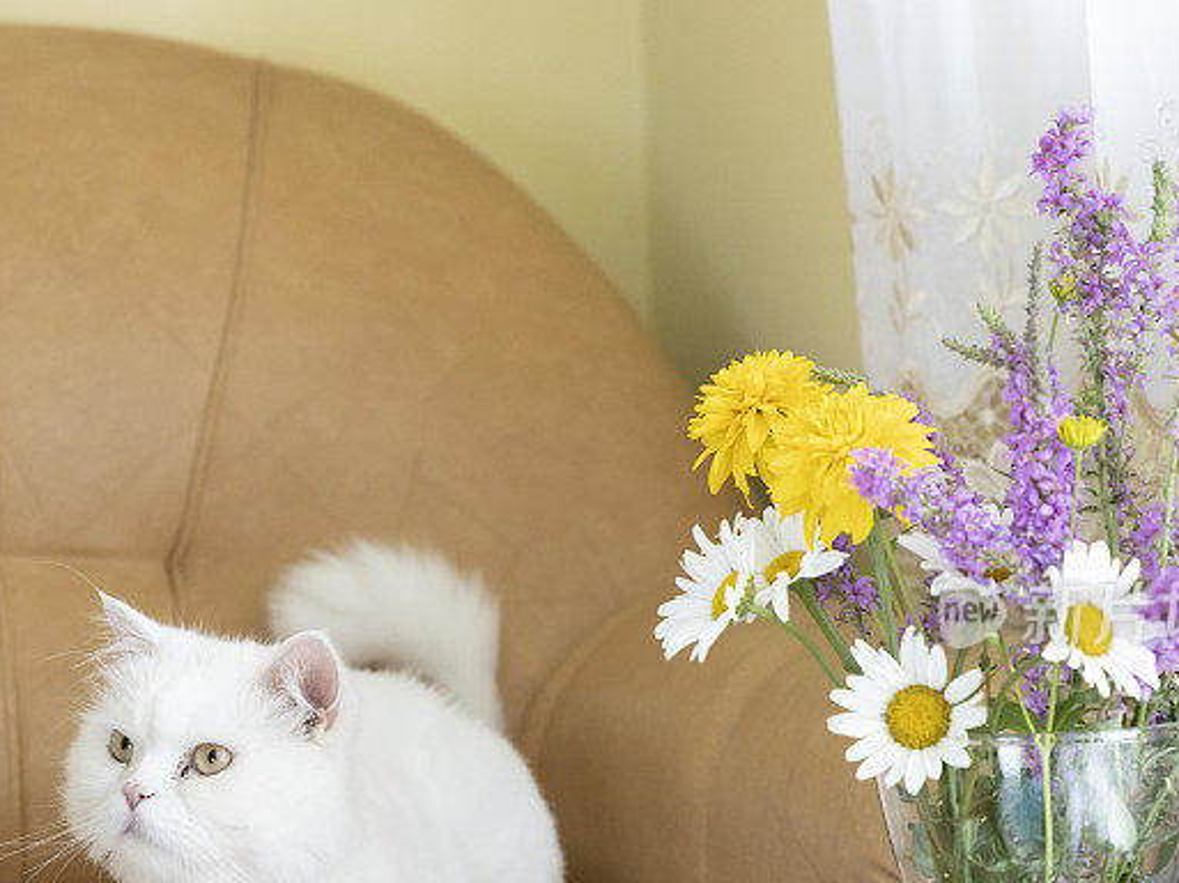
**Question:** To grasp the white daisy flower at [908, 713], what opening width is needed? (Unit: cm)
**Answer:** Looks like 7 cm.

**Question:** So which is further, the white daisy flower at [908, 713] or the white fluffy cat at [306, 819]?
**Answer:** I'd go with the white fluffy cat.

